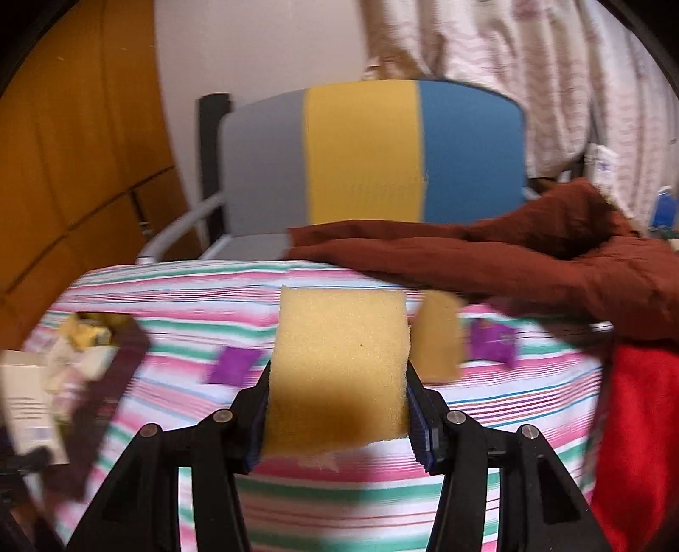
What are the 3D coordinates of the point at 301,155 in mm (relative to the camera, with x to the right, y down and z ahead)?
(-123, -481, 786)

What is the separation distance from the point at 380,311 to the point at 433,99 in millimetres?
858

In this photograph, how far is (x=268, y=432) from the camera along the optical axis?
0.270 feet

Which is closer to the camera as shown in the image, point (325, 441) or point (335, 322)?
point (325, 441)

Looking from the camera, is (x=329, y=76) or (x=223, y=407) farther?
(x=329, y=76)

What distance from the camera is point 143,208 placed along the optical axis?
37.94 inches

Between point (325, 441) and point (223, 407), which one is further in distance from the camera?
point (223, 407)

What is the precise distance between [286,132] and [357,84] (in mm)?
303

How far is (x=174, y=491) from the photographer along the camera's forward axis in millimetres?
49

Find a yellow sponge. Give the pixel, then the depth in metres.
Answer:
(340, 374), 0.096 metres

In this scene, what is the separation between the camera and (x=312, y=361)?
9.7 cm

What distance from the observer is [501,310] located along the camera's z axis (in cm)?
28.4

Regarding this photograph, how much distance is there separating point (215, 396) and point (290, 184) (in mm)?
787

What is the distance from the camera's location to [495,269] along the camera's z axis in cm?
24.9

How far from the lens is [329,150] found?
760 millimetres

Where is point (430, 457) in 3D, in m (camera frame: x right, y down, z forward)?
(0.027, 0.047, 0.062)

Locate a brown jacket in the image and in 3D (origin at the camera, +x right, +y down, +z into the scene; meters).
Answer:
[509,259], at (0.191, -0.042, 0.243)

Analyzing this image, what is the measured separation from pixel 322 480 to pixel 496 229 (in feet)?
1.32

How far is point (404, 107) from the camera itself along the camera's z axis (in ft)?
2.11
